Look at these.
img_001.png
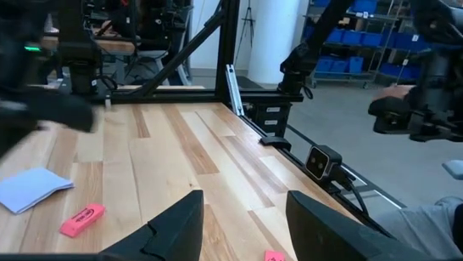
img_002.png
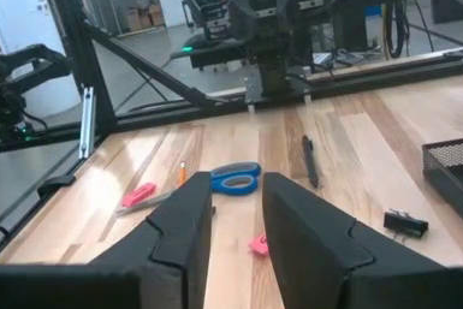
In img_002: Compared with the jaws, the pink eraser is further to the left in the image.
